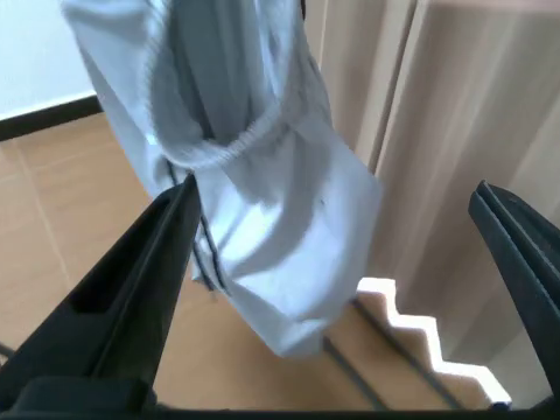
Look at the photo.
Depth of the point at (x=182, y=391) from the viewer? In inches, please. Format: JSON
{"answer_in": 40.0}
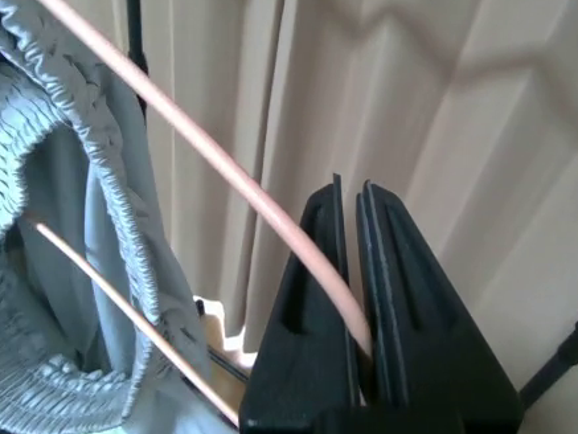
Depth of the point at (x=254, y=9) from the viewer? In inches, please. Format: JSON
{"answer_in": 26.7}
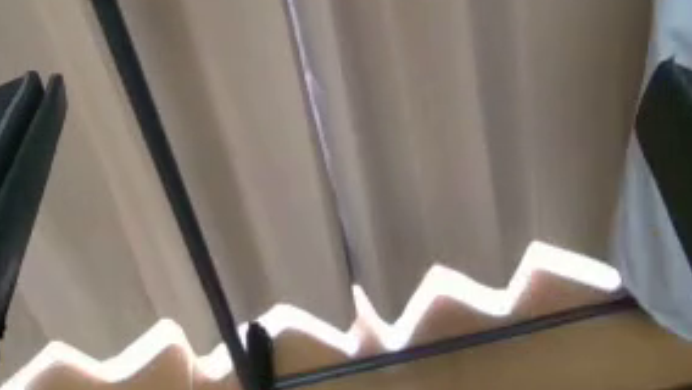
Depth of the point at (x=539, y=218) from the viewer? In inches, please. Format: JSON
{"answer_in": 50.1}
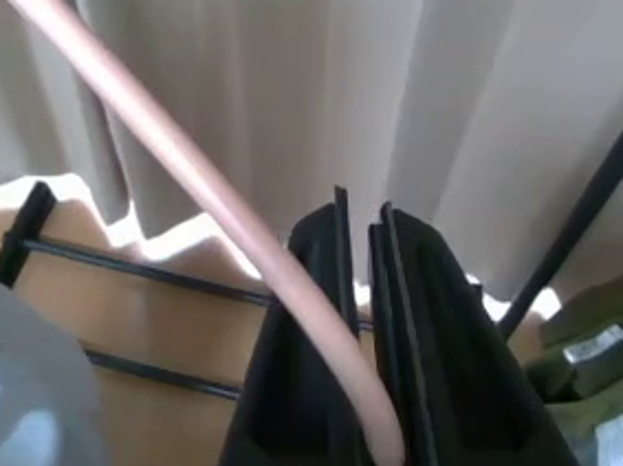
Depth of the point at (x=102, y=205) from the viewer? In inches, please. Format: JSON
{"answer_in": 45.3}
